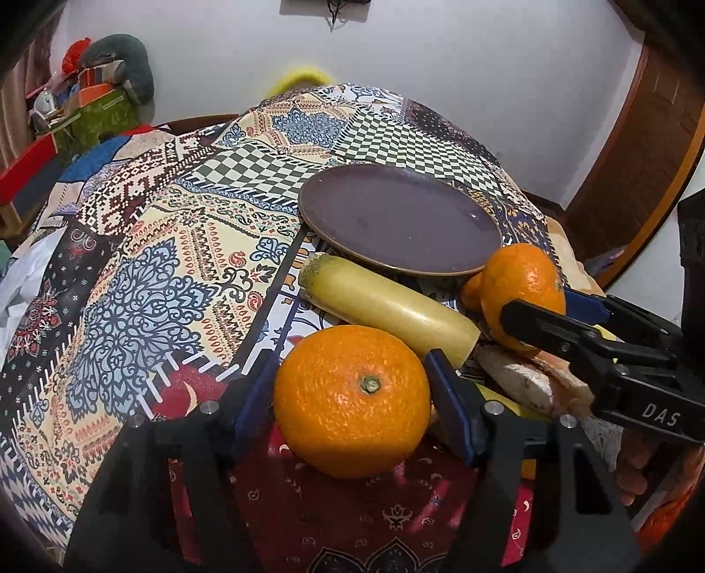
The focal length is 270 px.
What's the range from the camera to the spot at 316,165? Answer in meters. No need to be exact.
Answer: Roughly 0.31 m.
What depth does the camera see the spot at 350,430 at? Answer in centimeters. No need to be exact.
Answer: That's 8 cm.
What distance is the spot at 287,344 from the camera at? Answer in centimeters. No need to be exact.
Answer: Roughly 15 cm.
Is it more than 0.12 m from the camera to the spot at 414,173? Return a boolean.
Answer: true
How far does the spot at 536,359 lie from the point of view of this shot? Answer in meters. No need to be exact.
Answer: 0.13 m, roughly.
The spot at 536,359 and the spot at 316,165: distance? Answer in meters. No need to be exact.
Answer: Roughly 0.31 m.
